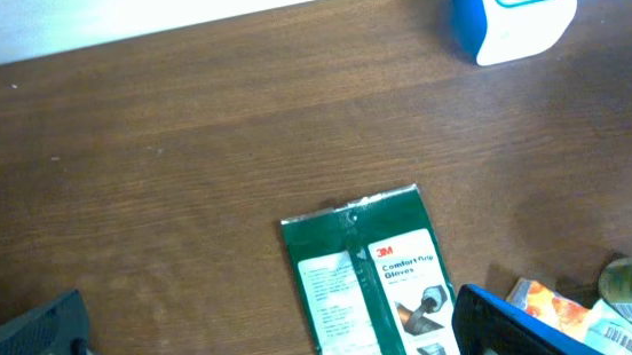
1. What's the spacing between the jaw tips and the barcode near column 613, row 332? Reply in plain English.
The gap from the gripper tips to the barcode near column 613, row 332 is around 36.3 centimetres.
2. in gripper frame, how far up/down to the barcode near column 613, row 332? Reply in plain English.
In the gripper's frame, the vertical correction needed to align with the barcode near column 613, row 332 is 17.6 centimetres down.
